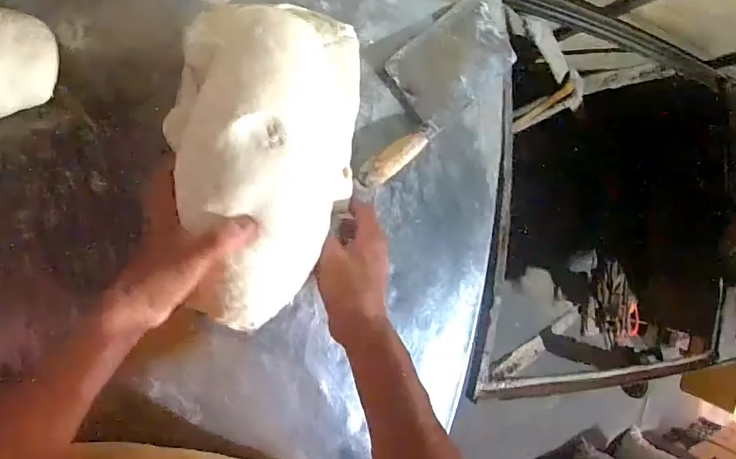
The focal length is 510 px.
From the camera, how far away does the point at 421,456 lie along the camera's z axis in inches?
16.37

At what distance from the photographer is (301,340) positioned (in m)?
0.566

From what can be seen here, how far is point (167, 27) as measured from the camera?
1.657 ft

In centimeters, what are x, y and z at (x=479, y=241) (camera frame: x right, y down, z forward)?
(14.3, 1.6, 63.4)

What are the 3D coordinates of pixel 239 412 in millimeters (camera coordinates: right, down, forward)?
(-135, 212, 541)

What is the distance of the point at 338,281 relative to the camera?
1.492ft

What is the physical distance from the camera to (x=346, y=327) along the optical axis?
0.454m

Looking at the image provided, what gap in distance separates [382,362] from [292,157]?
193 mm

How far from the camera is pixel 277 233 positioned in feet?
1.333

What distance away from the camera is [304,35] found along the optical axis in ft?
1.404

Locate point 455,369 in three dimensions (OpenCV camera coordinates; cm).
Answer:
(12.1, 17.7, 63.3)

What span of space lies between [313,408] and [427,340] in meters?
0.160

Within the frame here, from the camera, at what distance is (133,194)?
0.504 metres

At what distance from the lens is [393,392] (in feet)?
1.417
